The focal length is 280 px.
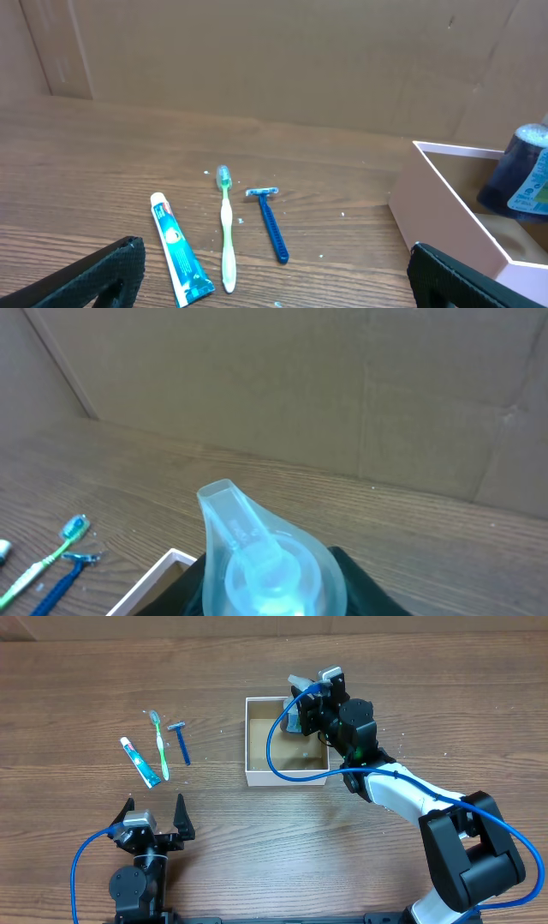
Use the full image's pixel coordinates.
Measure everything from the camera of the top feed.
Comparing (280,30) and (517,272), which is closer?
(517,272)

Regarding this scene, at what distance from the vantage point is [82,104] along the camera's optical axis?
0.599 metres

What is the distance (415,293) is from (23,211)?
1.346ft

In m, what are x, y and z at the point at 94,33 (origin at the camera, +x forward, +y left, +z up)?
(0.552, 0.361, 0.243)

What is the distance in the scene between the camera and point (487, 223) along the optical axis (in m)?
0.384

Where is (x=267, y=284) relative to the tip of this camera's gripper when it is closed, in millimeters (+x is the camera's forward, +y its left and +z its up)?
(175, 6, -94)

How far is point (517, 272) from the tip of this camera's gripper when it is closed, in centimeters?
21.2

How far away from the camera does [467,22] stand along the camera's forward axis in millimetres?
505

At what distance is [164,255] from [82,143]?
29.7 centimetres

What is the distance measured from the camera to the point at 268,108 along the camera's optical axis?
2.006ft

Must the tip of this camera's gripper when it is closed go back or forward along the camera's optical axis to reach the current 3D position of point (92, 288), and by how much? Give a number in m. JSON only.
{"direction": "back", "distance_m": 0.025}

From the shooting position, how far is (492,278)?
204 mm

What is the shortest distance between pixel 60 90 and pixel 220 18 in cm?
40.8

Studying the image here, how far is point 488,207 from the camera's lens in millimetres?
318

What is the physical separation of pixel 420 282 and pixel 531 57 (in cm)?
67.0

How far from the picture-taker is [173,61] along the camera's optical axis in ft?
1.869

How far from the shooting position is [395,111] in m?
0.601

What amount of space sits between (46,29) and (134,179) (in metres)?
0.425

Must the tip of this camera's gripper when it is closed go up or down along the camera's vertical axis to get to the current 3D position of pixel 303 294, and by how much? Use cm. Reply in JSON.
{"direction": "down", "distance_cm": 10.1}

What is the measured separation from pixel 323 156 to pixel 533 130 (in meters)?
0.289

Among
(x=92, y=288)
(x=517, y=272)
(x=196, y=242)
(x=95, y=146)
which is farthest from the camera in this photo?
(x=95, y=146)

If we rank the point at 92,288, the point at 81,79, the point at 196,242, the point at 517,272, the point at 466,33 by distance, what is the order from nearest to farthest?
the point at 92,288 → the point at 517,272 → the point at 196,242 → the point at 466,33 → the point at 81,79

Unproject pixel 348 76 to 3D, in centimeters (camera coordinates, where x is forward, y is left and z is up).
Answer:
(56.5, -14.9, 16.1)

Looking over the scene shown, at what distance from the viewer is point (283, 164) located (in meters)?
0.471

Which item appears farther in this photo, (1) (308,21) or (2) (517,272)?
(1) (308,21)

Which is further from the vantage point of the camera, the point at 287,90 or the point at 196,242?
the point at 287,90

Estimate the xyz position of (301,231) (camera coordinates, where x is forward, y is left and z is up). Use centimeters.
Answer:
(33.8, -3.2, -9.2)
